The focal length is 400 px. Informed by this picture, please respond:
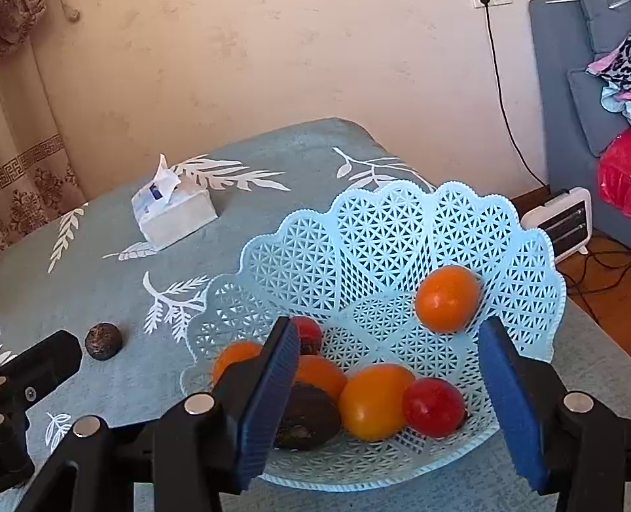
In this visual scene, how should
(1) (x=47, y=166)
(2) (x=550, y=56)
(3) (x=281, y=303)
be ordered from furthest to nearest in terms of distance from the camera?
1. (2) (x=550, y=56)
2. (1) (x=47, y=166)
3. (3) (x=281, y=303)

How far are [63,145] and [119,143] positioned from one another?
0.198 metres

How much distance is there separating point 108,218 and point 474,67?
49.34 inches

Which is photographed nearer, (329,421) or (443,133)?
(329,421)

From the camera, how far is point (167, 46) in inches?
41.40

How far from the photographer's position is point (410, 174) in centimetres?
42.6

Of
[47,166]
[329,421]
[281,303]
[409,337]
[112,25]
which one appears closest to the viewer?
[329,421]

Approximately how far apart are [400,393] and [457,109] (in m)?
1.340

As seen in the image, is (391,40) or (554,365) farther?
(391,40)

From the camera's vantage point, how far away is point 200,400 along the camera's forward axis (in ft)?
0.269

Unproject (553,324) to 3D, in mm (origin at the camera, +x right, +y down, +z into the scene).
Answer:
(102, 32, 152)

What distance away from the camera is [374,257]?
29.4 centimetres

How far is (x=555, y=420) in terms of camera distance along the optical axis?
67 mm

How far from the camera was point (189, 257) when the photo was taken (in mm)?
426

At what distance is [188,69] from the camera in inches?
43.18

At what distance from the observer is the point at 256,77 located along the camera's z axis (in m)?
1.145

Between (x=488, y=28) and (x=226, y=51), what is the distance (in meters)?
0.906

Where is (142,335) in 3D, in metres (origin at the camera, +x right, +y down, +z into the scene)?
(-0.160, 0.073, 0.340)

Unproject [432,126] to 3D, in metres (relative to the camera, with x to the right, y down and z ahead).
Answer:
(0.400, -0.453, 1.312)

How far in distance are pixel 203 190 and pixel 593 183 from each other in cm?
136.8

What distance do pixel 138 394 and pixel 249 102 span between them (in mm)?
1069

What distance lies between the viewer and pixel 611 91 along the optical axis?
3.229ft
